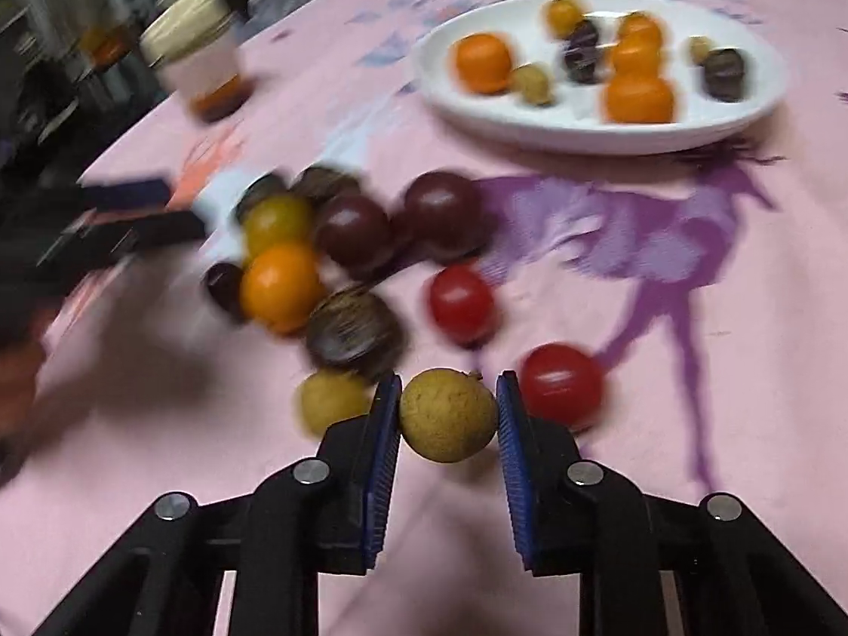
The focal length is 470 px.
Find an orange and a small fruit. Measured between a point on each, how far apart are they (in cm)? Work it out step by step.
Orange: pixel (281, 287), depth ≈ 18.5 cm
Small fruit: pixel (225, 287), depth ≈ 19.8 cm
Offset across the image ≈ 3.4 cm
Depth offset = 19.8 - 18.5 = 1.3 cm
Distance = √(offset across the image² + depth offset²) = √(3.4² + 1.3²) = 3.6 cm
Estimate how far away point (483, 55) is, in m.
0.27
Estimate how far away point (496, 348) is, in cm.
17.9
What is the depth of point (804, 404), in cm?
12.8
